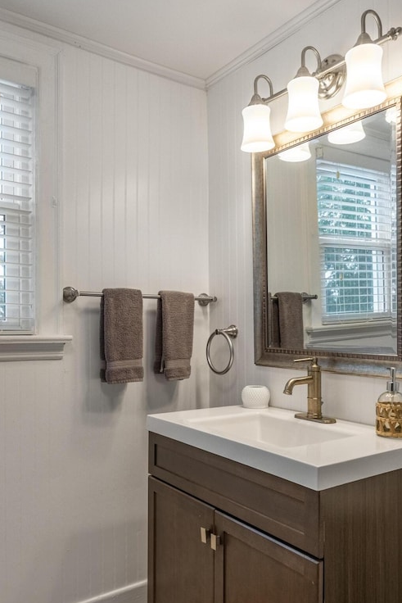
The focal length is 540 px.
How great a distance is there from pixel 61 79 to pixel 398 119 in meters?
1.24

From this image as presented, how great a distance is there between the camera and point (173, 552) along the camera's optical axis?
5.66 ft

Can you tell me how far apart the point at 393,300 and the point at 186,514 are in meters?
0.90

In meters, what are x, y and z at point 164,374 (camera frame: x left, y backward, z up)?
(0.14, -2.19, -0.29)

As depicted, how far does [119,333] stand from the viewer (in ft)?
6.77

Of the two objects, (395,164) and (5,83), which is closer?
(395,164)

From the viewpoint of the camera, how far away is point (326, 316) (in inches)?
72.4

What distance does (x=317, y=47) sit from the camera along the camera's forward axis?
1.90 m

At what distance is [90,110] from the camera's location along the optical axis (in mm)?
2140

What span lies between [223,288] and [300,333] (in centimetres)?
52

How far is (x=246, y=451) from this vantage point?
1.41 meters

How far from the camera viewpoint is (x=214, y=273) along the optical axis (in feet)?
7.92

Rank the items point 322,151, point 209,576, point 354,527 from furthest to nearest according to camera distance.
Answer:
point 322,151 > point 209,576 > point 354,527

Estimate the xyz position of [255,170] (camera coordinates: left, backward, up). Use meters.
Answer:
(-0.22, -2.14, 0.52)

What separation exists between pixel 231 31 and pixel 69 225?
3.15 ft

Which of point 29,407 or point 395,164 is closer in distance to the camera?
point 395,164

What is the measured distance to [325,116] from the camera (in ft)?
6.03

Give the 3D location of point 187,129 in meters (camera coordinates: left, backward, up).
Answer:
(0.06, -2.43, 0.77)

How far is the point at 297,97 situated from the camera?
67.3 inches

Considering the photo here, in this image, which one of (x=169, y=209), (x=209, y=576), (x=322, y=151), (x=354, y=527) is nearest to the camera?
(x=354, y=527)

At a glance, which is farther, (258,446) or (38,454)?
(38,454)

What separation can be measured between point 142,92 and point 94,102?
239 millimetres

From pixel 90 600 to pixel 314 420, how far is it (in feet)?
3.67
